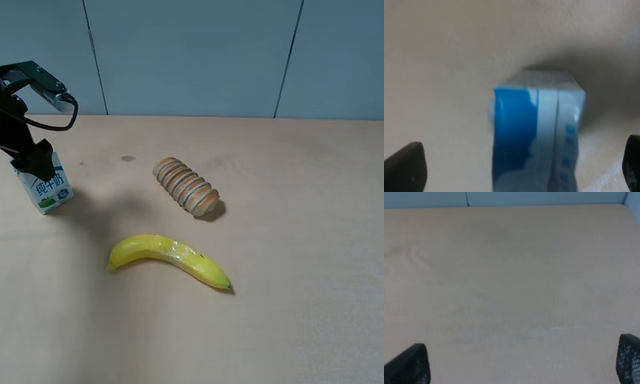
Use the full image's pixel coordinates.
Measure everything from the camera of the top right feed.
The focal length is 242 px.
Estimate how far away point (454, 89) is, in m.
0.22
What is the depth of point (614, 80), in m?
0.20
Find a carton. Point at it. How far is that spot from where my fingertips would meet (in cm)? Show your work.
Where the fingertips would meet: pixel (520, 156), depth ≈ 12.4 cm
Carton: pixel (536, 136), depth ≈ 11.0 cm
Forward = object depth - fingertip depth = 11.0 - 12.4 = -1.4 cm
Right of the fingertips ≈ 0.7 cm
Down from the fingertips ≈ -1.3 cm
Straight-line distance = √(forward² + right² + down²) = √((-1.4)² + 0.7² + (-1.3)²) = 2.0 cm
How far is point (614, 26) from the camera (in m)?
0.20
